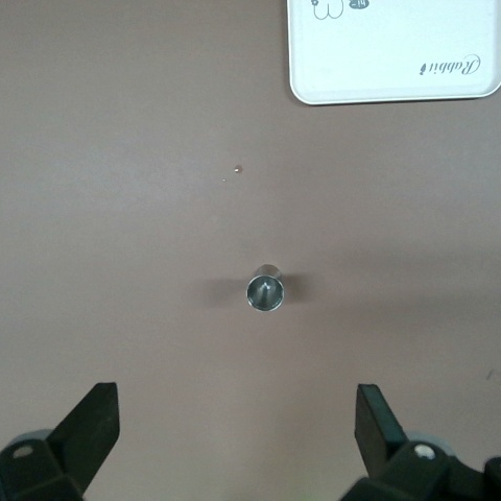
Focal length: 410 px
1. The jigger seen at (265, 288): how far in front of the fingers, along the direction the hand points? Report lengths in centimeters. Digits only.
35.4
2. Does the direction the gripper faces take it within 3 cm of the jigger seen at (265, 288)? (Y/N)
Y
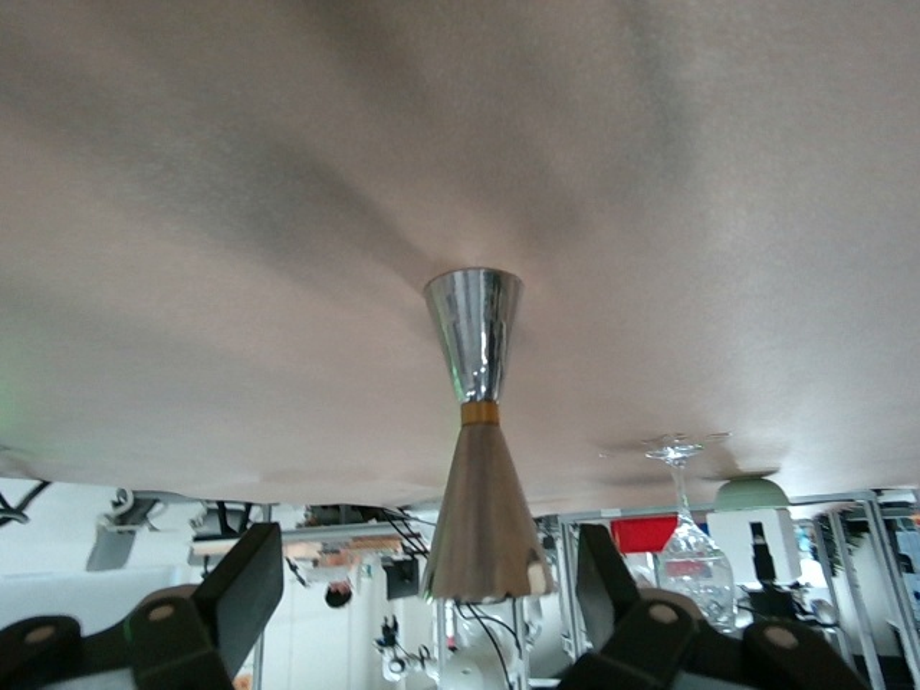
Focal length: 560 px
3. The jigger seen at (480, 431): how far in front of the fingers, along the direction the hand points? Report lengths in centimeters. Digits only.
3.8
